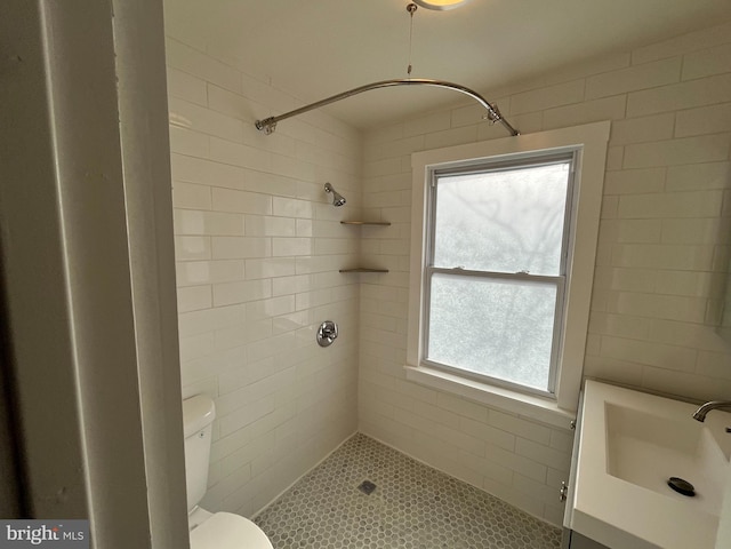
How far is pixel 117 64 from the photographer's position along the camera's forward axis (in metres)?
0.26

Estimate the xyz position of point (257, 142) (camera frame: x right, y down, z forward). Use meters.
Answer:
(-0.56, -0.68, 1.56)

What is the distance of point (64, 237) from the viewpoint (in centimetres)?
24

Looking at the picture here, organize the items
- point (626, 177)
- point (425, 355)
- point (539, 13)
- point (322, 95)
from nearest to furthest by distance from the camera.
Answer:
point (539, 13) < point (626, 177) < point (322, 95) < point (425, 355)

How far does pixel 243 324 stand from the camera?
1.57 m

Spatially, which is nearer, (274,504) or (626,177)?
(626,177)

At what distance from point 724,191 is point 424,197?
129 centimetres

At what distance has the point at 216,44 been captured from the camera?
1321 millimetres

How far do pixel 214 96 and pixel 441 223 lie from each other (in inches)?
56.2

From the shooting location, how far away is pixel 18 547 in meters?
0.23

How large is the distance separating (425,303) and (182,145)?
5.29 ft

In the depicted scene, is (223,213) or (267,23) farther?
(223,213)

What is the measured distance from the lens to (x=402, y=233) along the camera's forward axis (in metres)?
2.07

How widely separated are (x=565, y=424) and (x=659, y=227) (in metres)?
1.04

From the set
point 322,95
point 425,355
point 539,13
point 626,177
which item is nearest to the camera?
point 539,13

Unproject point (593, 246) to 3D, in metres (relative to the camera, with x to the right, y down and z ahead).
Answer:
(1.09, -0.13, 1.45)

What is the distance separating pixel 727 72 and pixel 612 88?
0.35 m

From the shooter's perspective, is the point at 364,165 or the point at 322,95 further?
the point at 364,165

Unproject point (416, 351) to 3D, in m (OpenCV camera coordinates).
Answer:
(0.35, 0.53, 2.08)

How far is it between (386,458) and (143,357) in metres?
2.28

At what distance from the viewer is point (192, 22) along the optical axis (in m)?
1.19

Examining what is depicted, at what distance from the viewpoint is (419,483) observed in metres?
1.95

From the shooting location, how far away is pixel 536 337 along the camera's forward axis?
5.67 ft
